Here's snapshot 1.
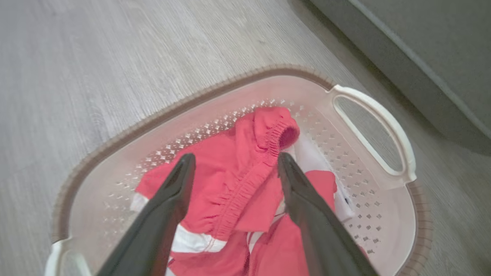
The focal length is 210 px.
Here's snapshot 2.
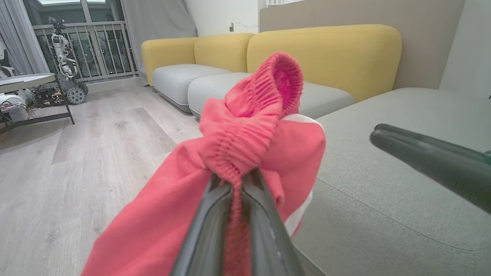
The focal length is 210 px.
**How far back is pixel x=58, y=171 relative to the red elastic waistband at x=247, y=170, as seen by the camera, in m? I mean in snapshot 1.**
0.106 m

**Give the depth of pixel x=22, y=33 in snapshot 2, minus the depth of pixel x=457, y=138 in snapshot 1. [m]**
2.120 m

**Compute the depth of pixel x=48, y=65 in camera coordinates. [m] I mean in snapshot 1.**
0.378 m

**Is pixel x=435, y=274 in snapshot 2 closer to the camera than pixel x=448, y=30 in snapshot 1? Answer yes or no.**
no

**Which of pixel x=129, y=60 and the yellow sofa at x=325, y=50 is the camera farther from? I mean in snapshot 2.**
pixel x=129, y=60

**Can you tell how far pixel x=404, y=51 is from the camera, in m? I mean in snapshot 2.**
1.198 m

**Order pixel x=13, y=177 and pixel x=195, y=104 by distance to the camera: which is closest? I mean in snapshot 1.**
pixel x=195, y=104

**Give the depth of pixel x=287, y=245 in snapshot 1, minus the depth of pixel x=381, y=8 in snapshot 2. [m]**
-1.031 m

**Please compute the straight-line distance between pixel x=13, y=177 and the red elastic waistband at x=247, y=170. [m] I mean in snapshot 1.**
0.385 m

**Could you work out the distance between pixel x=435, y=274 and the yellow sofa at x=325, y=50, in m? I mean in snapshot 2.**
1.236 m

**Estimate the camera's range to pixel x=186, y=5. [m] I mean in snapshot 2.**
3.363 m

